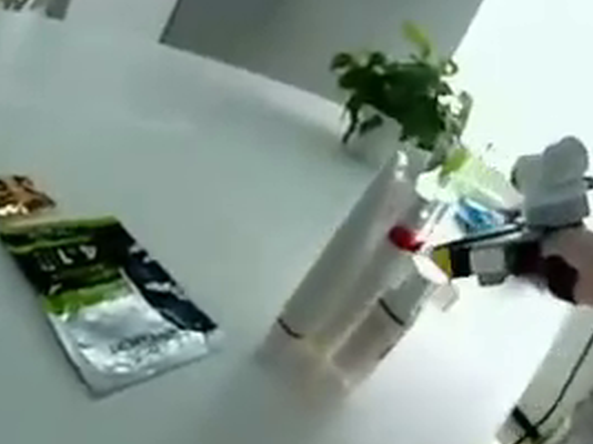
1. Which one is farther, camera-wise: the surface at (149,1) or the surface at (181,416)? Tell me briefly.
The surface at (149,1).
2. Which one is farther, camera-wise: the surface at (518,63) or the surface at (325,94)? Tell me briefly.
The surface at (325,94).
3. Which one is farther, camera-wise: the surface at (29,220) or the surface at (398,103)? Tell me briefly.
The surface at (398,103).
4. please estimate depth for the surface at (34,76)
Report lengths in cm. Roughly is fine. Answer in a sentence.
I'd say 59 centimeters.
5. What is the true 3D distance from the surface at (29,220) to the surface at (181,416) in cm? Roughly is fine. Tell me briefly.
Estimated: 20 centimeters.
